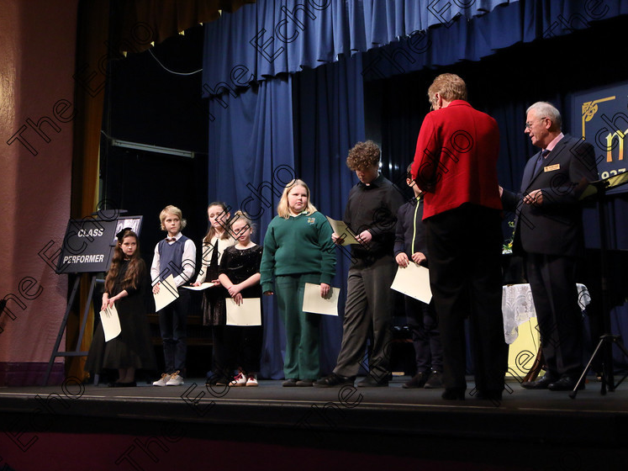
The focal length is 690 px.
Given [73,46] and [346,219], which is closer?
[346,219]

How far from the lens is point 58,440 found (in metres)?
3.32

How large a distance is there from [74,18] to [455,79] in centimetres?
425

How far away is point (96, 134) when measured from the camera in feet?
19.8

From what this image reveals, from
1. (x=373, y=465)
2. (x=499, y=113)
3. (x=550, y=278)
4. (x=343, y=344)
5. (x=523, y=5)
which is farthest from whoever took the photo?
(x=499, y=113)

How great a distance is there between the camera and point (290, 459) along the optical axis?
2.58 meters

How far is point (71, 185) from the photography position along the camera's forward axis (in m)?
5.91

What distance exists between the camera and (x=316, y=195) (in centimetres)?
661

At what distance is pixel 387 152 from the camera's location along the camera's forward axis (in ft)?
24.0

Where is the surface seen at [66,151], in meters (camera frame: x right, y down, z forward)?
(-2.11, -0.71, 5.83)

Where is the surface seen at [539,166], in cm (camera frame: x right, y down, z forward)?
(121, -37, 371)

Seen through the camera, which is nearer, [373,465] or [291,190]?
[373,465]

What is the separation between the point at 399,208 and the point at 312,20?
7.85 feet

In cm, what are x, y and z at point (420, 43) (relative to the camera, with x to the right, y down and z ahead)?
(102, -183, 656)

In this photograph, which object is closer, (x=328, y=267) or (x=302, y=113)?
(x=328, y=267)

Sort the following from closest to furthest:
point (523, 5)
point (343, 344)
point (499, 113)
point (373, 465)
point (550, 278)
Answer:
point (373, 465) → point (550, 278) → point (343, 344) → point (523, 5) → point (499, 113)

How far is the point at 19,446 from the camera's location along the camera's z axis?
3412 mm

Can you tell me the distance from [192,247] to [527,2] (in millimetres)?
3405

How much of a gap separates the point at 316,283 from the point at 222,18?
3.39 meters

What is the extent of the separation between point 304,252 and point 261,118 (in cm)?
233

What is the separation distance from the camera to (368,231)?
404 cm

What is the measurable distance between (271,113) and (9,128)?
222 cm

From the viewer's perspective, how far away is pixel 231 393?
3.65 m
